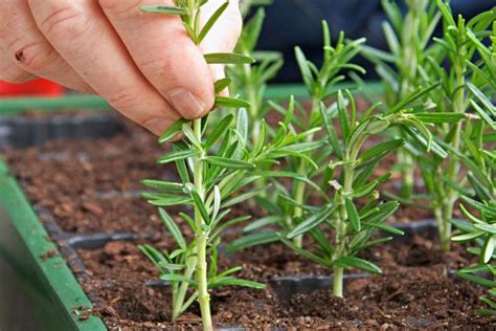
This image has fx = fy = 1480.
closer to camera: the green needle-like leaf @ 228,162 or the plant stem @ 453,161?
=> the green needle-like leaf
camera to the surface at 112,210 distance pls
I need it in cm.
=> 71.3 centimeters
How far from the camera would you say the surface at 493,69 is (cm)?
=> 55.8 centimeters
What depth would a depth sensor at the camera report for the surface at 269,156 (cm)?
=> 55.4 centimeters
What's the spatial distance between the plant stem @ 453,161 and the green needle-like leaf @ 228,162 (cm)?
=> 13.8 centimeters
